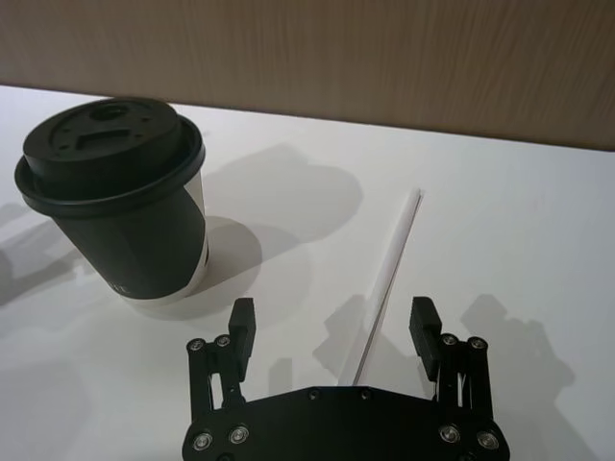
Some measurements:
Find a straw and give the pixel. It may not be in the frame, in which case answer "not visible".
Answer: <392, 269>
